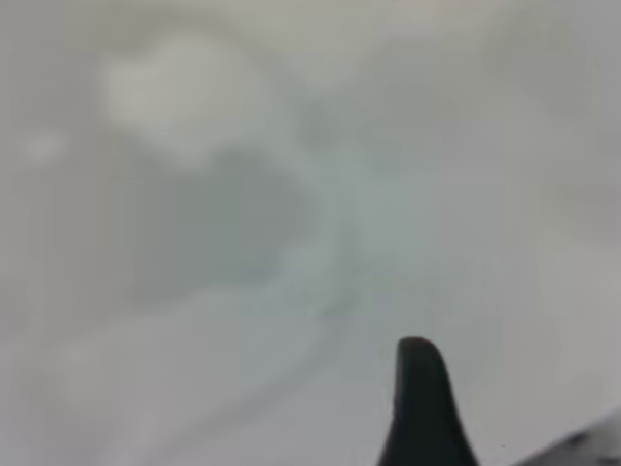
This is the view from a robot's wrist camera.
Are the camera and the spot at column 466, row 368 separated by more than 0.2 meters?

Yes.

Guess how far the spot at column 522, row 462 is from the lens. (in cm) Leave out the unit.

35.8

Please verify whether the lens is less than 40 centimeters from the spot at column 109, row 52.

Yes.

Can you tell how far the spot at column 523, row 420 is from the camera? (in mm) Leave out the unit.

351

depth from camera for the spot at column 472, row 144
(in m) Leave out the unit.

0.298

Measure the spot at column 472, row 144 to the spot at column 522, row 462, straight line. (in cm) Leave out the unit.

18.7

